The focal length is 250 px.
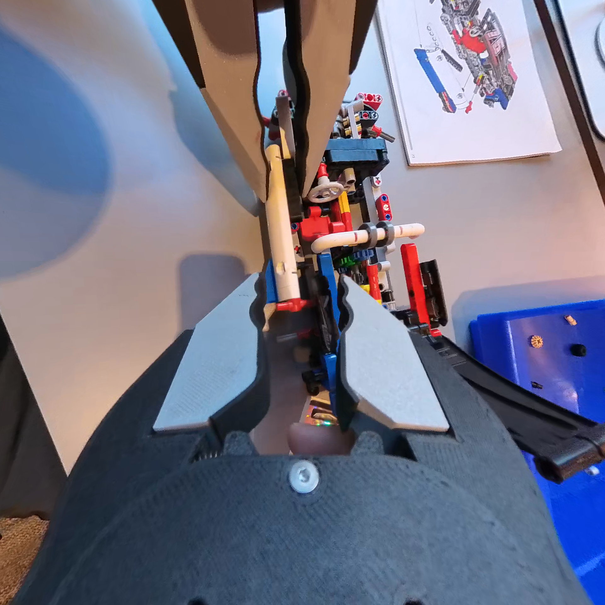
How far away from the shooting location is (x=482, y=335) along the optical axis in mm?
214

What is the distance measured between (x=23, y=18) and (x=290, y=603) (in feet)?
1.088

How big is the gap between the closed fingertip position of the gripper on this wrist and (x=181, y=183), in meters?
0.124

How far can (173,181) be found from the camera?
19.0 centimetres

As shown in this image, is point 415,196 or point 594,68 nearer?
point 415,196

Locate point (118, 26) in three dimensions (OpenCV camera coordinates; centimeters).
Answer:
(-13.6, -20.4, 18.7)

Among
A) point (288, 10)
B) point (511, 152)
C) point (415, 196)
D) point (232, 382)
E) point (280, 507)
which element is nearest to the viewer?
point (280, 507)

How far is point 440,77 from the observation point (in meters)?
0.256

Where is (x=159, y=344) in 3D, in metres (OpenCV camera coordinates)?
(-0.102, 0.030, 0.180)

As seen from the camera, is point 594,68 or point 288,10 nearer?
point 288,10

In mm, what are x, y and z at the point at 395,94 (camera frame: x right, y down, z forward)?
(89, -199, 242)

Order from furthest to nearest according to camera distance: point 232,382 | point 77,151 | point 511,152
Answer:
point 511,152 > point 77,151 > point 232,382

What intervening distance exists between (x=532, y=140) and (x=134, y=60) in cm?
38.7

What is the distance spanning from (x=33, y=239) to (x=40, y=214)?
0.018 metres

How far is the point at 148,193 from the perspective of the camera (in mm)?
185

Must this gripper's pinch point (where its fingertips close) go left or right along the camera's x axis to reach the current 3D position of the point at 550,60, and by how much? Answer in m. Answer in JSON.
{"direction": "right", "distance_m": 0.294}

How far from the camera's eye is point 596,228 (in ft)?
0.985

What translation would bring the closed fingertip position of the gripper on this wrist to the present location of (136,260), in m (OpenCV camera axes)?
(-0.118, -0.016, 0.028)

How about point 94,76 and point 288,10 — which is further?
point 94,76

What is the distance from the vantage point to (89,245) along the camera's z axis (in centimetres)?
17.4

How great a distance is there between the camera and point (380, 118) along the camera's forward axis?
0.782 ft

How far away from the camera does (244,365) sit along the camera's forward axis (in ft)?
0.259

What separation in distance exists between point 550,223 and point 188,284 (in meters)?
0.379

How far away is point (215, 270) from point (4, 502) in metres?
0.261

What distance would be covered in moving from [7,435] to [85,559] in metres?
0.278

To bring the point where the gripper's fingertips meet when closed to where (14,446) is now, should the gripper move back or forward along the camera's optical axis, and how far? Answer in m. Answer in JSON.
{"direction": "forward", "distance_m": 0.059}

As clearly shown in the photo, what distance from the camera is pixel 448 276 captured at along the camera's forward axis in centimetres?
24.5
